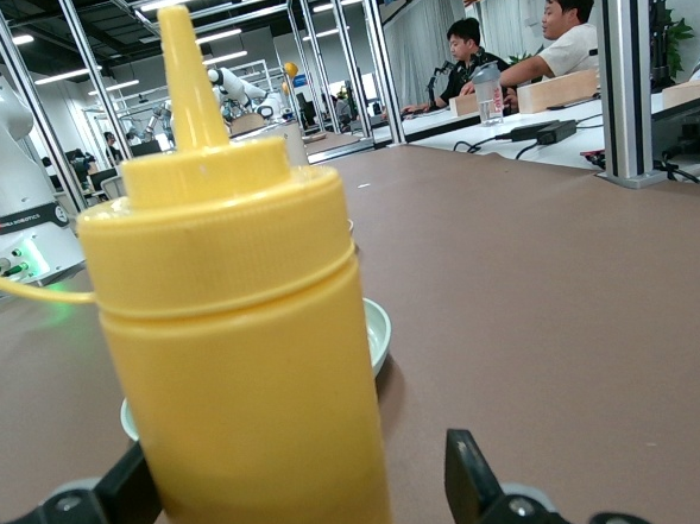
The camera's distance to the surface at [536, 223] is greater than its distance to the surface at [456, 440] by 39.4 cm.
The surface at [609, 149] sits 59.7 cm from the camera.
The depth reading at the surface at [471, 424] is 25.2 cm.
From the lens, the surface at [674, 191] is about 51.6 cm away.
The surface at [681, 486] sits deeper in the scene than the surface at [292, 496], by 7.9 cm.
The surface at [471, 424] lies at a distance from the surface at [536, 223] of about 34.0 cm.
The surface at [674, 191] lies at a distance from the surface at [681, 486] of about 43.4 cm.
